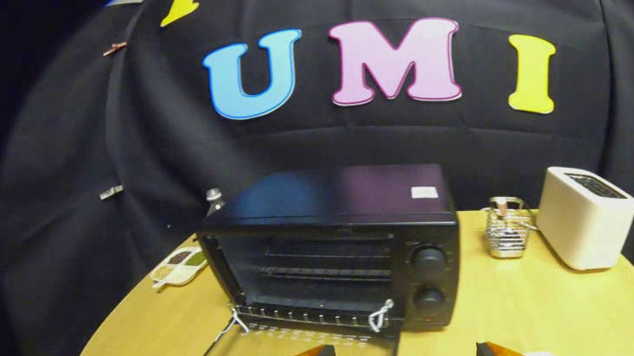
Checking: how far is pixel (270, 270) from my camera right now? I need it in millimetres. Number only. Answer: 463
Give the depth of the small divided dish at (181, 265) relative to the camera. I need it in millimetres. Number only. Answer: 613
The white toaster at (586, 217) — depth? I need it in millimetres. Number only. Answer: 272
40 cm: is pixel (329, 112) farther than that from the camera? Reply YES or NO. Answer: YES
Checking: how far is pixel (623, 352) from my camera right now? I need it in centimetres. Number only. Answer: 11.8
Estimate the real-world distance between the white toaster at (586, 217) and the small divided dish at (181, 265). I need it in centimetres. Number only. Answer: 82.9
